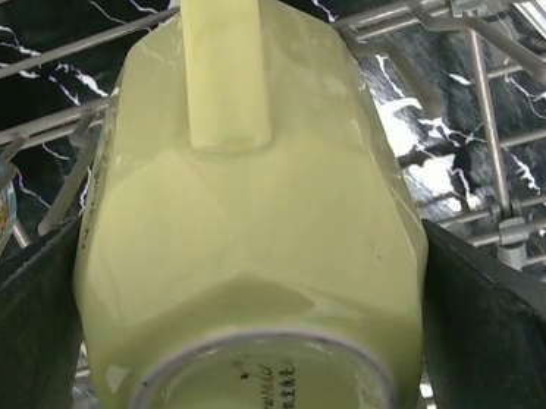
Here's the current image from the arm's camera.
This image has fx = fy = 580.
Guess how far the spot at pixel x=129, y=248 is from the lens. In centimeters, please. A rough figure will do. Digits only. 10
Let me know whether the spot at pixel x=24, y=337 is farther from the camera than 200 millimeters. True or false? false
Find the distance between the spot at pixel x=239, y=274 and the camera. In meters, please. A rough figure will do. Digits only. 0.10
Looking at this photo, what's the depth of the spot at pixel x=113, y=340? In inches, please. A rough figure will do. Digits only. 4
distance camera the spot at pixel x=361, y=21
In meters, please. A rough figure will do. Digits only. 0.20
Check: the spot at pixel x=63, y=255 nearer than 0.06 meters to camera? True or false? false
